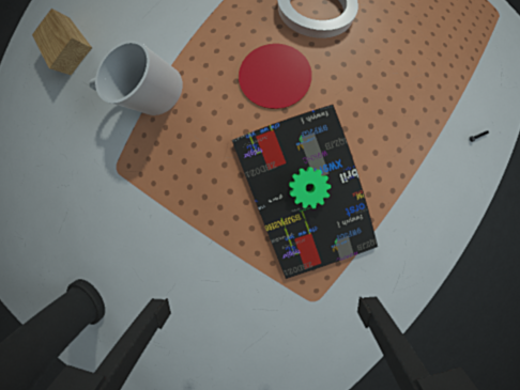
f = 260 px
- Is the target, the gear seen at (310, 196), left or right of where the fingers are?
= right
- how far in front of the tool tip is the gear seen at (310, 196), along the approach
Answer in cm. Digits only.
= 18
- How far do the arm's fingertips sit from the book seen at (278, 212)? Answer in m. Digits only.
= 0.21
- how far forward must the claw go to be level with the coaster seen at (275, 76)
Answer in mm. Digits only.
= 215
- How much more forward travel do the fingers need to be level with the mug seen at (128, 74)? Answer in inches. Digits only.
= 7
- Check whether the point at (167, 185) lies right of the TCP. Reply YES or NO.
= NO.
